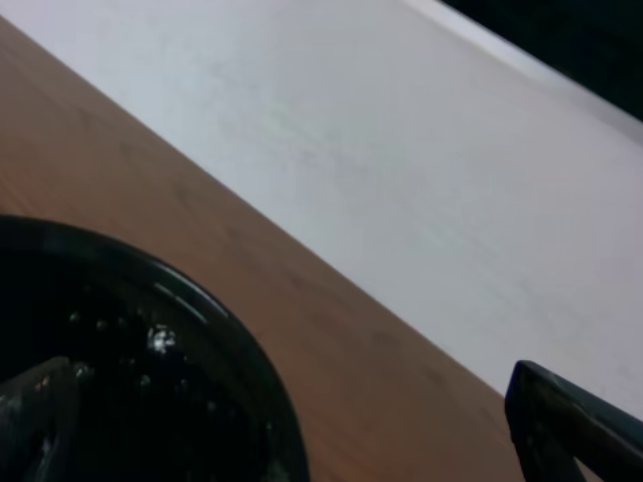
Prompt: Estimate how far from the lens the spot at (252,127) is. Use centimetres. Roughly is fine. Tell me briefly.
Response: Measured from the camera, the spot at (252,127) is 64 centimetres away.

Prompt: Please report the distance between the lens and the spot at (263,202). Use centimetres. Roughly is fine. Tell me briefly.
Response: The distance between the lens and the spot at (263,202) is 66 centimetres.

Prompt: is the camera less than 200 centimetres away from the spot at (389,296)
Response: yes

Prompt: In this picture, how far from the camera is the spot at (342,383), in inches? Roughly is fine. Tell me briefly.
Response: The range from the camera to the spot at (342,383) is 18 inches.

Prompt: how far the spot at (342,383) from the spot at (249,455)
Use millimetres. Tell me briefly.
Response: Taking depth into account, the spot at (342,383) and the spot at (249,455) are 159 millimetres apart.

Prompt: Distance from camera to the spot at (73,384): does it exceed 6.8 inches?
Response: no

